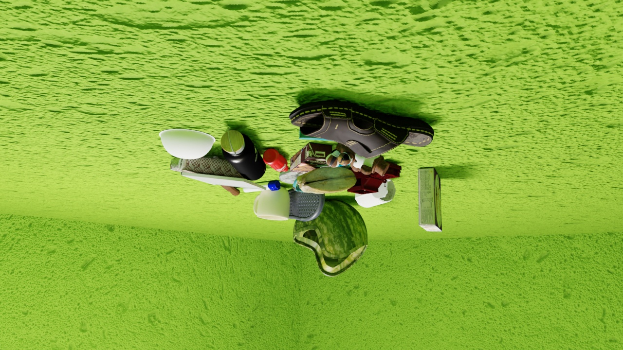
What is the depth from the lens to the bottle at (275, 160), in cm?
101.1
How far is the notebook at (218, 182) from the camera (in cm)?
105.8
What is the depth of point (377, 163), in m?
0.831
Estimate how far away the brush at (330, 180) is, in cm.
100.1
